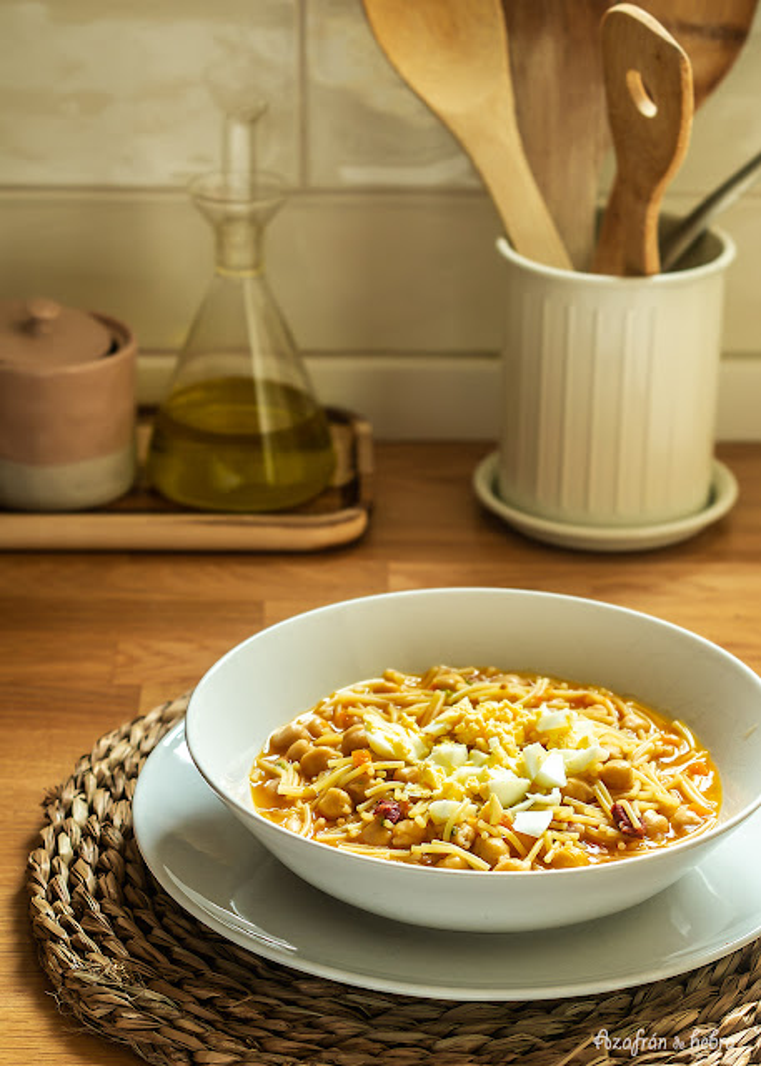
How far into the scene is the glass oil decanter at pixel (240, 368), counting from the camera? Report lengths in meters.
That's 1.229 meters.
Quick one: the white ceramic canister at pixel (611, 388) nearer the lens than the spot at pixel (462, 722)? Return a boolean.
False
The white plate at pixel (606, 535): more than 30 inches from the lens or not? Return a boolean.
True
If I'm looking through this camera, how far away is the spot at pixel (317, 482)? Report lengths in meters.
Close to 1.245 meters.
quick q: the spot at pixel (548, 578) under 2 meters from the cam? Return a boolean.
True
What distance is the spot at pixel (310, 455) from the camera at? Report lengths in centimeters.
Close to 123.8 centimeters.
